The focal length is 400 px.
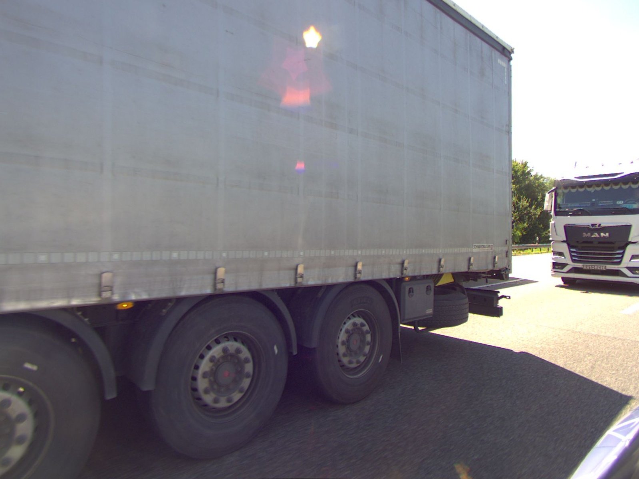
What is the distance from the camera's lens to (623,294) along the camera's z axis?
402 inches

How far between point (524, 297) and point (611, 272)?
3741 mm

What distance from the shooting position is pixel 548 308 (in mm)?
8193

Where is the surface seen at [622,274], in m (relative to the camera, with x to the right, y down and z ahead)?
(8.29, 0.92, 11.29)

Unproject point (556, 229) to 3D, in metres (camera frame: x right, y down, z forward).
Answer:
(7.23, -0.30, 12.45)

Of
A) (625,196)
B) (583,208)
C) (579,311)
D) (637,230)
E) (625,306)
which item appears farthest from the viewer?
(625,196)

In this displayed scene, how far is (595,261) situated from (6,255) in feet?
45.0

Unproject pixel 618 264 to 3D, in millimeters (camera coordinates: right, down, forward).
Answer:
(8245, 669, 11356)

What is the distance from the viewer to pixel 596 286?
11.9m

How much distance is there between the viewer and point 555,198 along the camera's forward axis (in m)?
12.9

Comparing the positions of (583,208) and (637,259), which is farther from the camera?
(583,208)

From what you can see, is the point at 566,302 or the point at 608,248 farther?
the point at 608,248

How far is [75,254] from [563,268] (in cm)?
1356

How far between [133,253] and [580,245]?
521 inches

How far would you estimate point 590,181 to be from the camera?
1191 cm

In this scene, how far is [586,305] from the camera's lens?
8692 millimetres

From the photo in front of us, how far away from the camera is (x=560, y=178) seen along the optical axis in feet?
41.2

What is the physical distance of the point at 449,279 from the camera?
5.25 metres

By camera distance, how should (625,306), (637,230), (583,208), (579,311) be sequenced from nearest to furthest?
(579,311) → (625,306) → (637,230) → (583,208)

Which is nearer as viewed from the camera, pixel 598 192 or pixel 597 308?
pixel 597 308

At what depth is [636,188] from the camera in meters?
12.7

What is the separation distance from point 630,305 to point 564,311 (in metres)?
2.00

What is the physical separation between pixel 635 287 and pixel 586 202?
2.59 m
